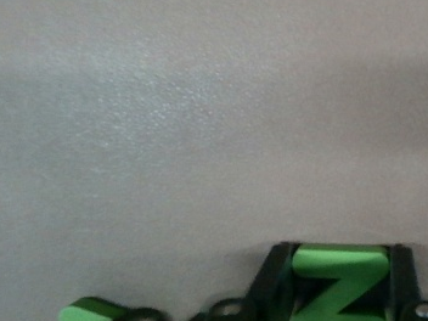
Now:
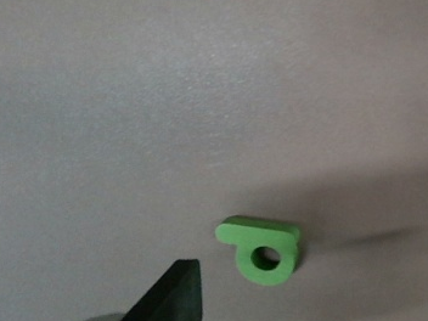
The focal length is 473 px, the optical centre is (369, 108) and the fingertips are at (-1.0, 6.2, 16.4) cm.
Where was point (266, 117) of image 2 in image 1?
[160, 187]
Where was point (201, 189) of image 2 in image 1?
[61, 254]
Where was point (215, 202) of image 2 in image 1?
[76, 274]
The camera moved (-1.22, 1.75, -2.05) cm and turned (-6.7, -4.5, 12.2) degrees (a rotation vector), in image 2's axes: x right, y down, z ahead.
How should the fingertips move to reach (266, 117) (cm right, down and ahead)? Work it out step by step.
Same point in image 1: (160, 187)
Lens distortion: small
Without the rotation = (160, 187) rotated by (6.7, 4.5, -12.2) degrees = (220, 166)
Parallax in y = 166 − 117 = 49 px
Pixels from centre = 166 − 108 = 58 px
Depth = (focal length × move down − pixels from centre × move ahead) / parallax = (473 × 1.75 − 58 × (-2.05)) / 49 = (827.75 − (-118.9)) / 49 = 946.65 / 49 = 19.3 cm
Right of the camera = (x − centre x) × depth / focal length = (266 − 369) × 19.3 / 473 = -4.2 cm
Down from the camera = (y − centre y) × depth / focal length = (117 − 108) × 19.3 / 473 = 0.4 cm
Offset = (right, down, depth) − fingertips = (-4.2, 0.4, 19.3) − (-1.0, 6.2, 16.4) = (-3.2, -5.8, 2.9) cm
Is that point where the fingertips would close? no
